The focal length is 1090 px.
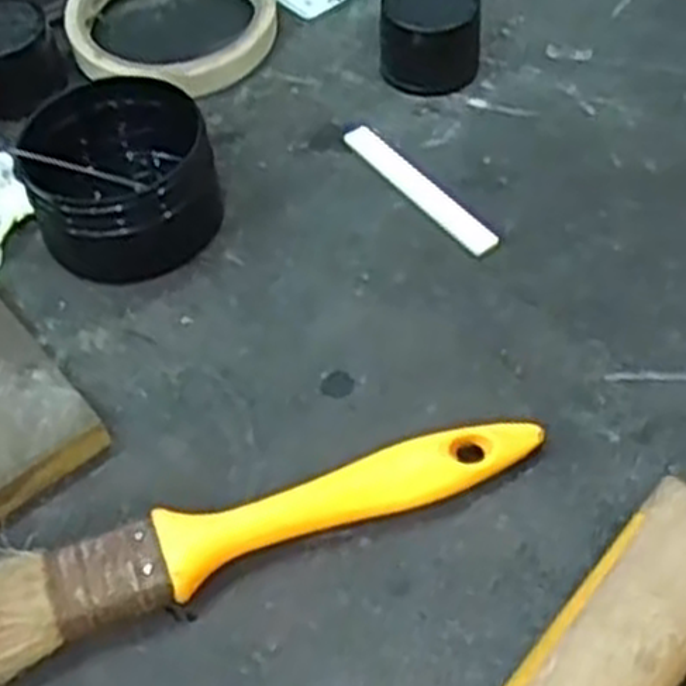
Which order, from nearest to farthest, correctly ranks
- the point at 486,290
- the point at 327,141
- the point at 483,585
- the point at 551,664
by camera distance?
1. the point at 551,664
2. the point at 483,585
3. the point at 486,290
4. the point at 327,141

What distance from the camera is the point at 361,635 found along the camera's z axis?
313 mm

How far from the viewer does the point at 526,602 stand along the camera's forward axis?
1.035 feet

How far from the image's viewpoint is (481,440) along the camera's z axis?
33.9cm

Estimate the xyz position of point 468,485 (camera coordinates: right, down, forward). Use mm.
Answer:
(38, 43, 333)

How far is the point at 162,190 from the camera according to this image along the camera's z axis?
403mm

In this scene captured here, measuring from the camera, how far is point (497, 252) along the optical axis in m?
0.40

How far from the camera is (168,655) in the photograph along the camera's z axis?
31.2 centimetres

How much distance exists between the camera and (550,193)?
414 millimetres

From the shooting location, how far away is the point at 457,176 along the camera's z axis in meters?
0.42

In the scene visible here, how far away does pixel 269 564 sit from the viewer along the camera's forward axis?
328 millimetres

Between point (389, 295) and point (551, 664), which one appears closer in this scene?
point (551, 664)

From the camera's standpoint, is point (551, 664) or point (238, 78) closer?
point (551, 664)

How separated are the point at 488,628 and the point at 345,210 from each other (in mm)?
173

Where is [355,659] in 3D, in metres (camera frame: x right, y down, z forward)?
(0.003, 0.088, 0.309)

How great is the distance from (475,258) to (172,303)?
11.1 centimetres

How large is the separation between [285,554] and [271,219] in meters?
0.14

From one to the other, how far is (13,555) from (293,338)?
11.7cm

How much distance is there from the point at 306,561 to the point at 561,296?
0.429ft

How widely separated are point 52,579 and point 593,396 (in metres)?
0.18

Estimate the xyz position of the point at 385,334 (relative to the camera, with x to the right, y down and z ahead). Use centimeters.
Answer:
(1.4, -0.3, 37.4)

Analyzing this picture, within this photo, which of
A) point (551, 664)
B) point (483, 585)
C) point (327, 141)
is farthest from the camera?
point (327, 141)
